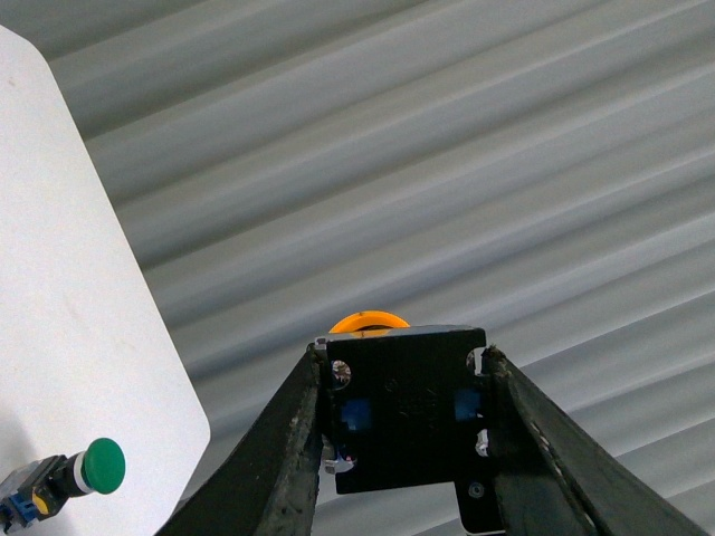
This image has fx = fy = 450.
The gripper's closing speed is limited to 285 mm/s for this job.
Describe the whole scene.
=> A black gripper reaches in from the bottom edge, with part of a rounded orange object showing just beyond it. On the left, a push-button part with a green cap is by a white surface with rounded corners. Grey ridged material that looks like corrugated panel or folded curtain fills the background.
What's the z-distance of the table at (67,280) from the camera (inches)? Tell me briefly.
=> Estimated at 19.8 in.
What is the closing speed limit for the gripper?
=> The gripper's closing speed is limited to 285 mm/s.
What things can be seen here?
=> Black gripper, orange ring-like object, green-capped button, white surface, grey ridged backdrop
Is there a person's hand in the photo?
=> No, there is no hand in view.
